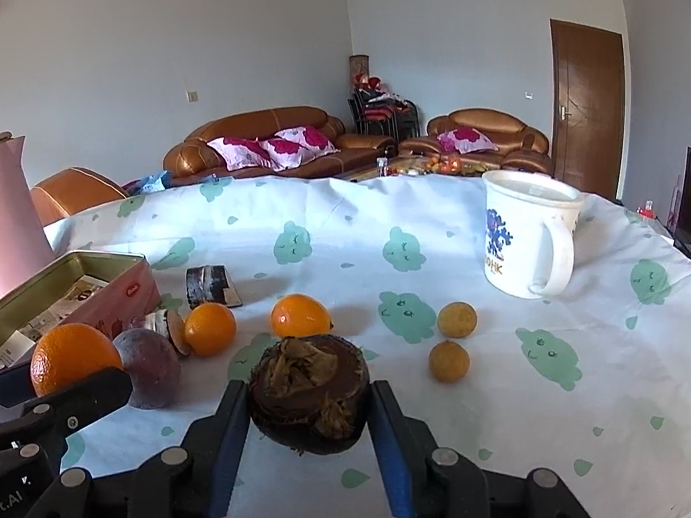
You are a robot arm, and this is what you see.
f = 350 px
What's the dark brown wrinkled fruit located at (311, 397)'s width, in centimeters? 4.0 cm.
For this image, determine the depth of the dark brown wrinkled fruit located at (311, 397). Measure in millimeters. 106 mm.
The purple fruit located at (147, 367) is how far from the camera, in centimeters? 18.6 cm.
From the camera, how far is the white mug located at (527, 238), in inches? 9.4 in.
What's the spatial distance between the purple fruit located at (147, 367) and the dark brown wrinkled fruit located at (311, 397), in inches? 4.9 in.
